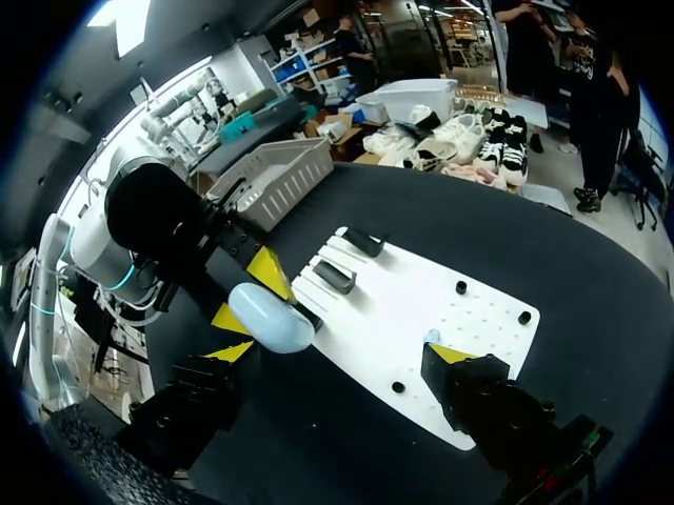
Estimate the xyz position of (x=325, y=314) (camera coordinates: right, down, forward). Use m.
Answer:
(-0.019, 0.061, 0.264)

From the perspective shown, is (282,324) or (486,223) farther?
(486,223)

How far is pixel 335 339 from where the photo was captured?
0.787 feet

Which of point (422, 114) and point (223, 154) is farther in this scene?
point (223, 154)

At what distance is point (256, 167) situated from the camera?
0.638 metres

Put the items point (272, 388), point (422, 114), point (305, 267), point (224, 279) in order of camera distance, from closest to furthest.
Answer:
point (272, 388) → point (305, 267) → point (224, 279) → point (422, 114)

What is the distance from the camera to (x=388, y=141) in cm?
85.8

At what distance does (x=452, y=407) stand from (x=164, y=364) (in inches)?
20.97

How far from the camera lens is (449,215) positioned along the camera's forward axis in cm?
28.8

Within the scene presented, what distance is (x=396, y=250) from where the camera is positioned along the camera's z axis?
0.910 feet

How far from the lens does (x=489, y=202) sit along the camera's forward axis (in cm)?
27.2

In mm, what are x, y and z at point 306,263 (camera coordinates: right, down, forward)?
(-53, -1, 336)

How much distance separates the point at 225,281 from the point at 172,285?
26.0 centimetres

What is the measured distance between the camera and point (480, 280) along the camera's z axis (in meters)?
0.219

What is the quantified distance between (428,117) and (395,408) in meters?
0.939

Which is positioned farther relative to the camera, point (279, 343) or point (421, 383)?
point (421, 383)

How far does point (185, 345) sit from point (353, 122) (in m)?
2.029

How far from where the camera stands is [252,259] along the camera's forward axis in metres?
0.137

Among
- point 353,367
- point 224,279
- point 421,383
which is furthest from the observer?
point 224,279

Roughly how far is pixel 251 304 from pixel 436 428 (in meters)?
0.189

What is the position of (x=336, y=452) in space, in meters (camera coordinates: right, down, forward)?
(-0.005, 0.195, 0.168)

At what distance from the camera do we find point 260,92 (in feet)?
8.888

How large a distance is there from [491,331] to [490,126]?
1.001 m
